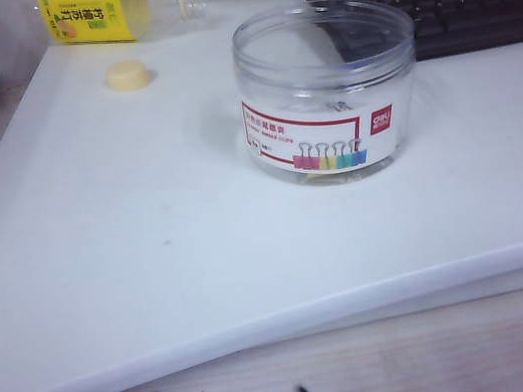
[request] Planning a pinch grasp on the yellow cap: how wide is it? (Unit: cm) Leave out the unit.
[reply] 4.0
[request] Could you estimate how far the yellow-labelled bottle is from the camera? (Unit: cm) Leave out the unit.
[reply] 42.6
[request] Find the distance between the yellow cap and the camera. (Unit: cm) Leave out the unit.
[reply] 36.8
